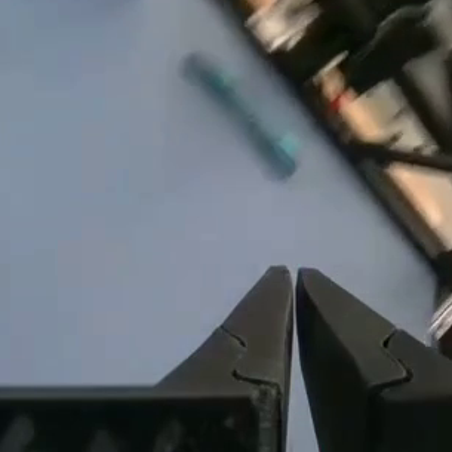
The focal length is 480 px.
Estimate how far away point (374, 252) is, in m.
0.65
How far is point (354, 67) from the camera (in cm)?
60.5
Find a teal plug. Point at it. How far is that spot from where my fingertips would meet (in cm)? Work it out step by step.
Where the fingertips would meet: pixel (296, 288), depth ≈ 11.0 cm
Teal plug: pixel (279, 145), depth ≈ 58.7 cm
Ahead = object depth − fingertip depth = 58.7 − 11.0 = 47.7 cm
Right of the fingertips ≈ 2.3 cm
Down from the fingertips ≈ -9.0 cm
Total distance = √(ahead² + right² + down²) = √(47.7² + 2.3² + (-9.0)²) = 48.6 cm
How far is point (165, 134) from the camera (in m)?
0.47
